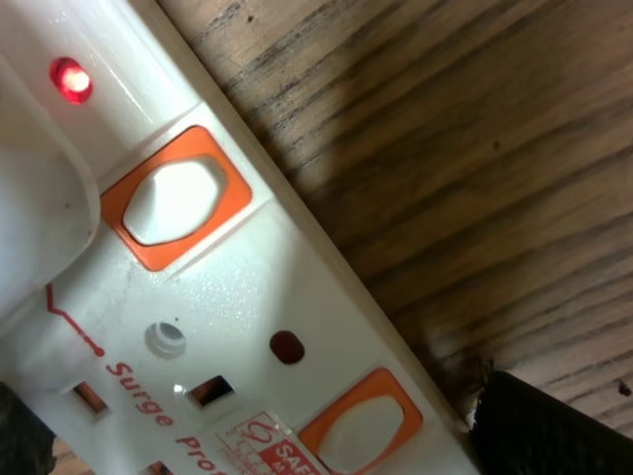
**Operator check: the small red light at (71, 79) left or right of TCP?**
left

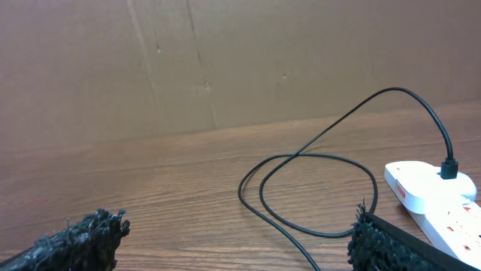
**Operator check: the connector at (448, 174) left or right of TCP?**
right

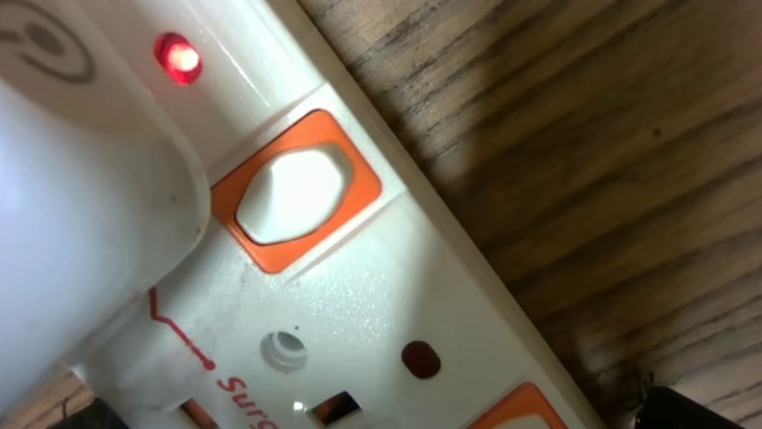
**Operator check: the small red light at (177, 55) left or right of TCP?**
left

